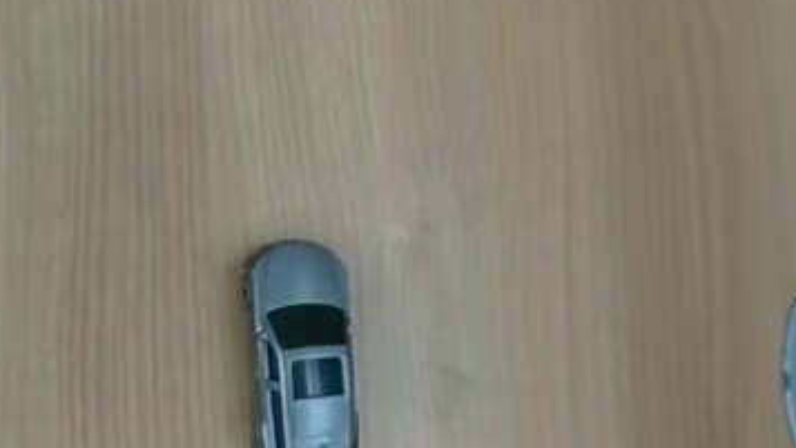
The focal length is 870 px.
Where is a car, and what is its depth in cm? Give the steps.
Pixel: (304, 435)
Endpoints: (257, 371), (353, 365)
Apparent size = sqrt((353 - 257)^2 + (371 - 365)^2) = 96 px
Physical size: about 2.5 cm
Depth = focal length * physical size / apparent size = 870 * 2.5 / 96 = 22.7 cm
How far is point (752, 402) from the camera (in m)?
0.314
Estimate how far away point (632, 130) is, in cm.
29.7
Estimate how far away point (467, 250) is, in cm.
26.9
